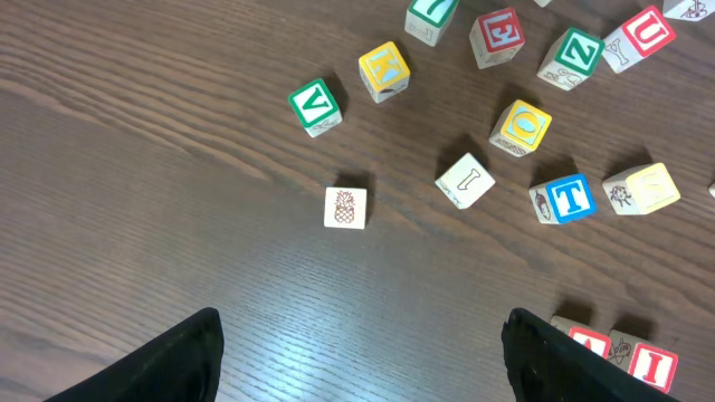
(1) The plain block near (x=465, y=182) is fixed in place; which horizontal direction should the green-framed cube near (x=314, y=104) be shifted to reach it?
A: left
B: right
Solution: B
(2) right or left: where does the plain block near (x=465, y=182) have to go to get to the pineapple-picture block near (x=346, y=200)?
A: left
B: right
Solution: A
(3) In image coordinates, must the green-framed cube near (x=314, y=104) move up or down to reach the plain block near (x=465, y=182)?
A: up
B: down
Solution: B
